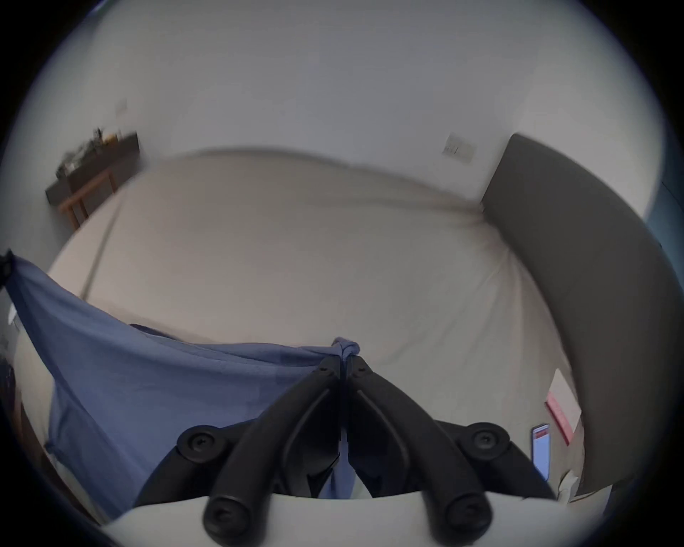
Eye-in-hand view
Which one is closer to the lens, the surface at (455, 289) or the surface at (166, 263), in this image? the surface at (166, 263)
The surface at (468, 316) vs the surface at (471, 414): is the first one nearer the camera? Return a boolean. false
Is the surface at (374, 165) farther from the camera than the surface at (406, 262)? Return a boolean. true
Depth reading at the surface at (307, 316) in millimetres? 353 mm
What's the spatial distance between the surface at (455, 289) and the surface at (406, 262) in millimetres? 148 mm
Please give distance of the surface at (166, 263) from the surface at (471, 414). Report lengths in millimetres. 711 mm
